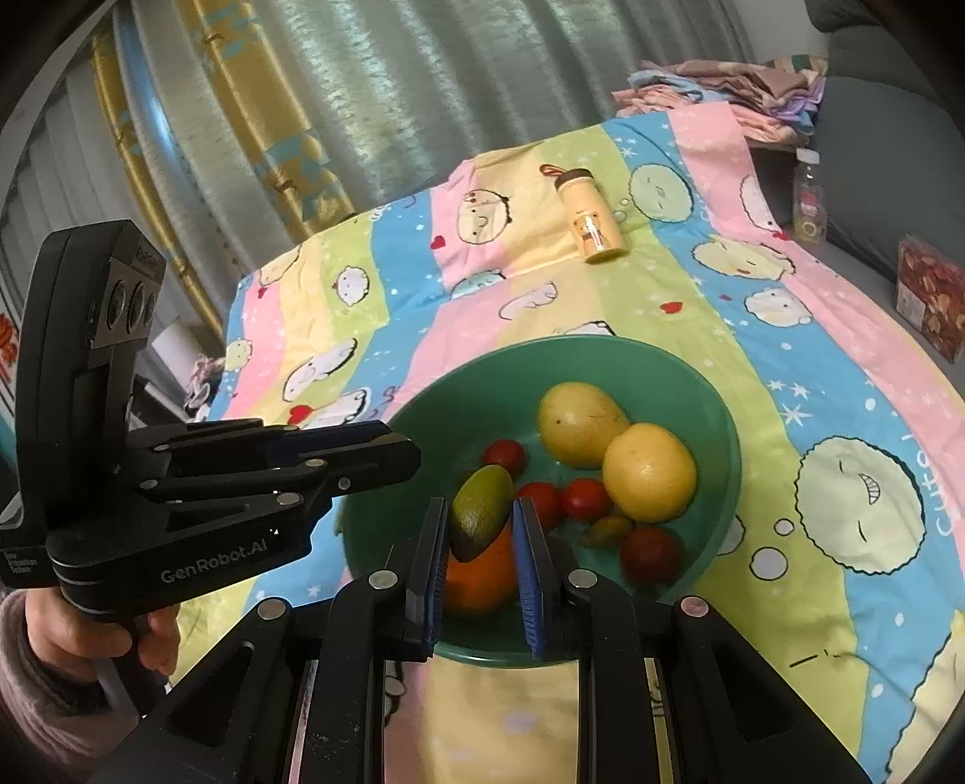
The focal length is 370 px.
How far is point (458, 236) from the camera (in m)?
0.561
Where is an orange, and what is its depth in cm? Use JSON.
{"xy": [480, 579], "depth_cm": 17.0}
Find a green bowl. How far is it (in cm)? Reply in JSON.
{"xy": [718, 423], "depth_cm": 15.4}
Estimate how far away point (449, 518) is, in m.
0.113
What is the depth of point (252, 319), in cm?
70.6
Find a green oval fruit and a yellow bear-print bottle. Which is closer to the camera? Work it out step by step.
Green oval fruit: at (480, 513), depth ≈ 11.1 cm
Yellow bear-print bottle: at (591, 218), depth ≈ 44.9 cm
Depths: 11.1 < 44.9
Closer: green oval fruit
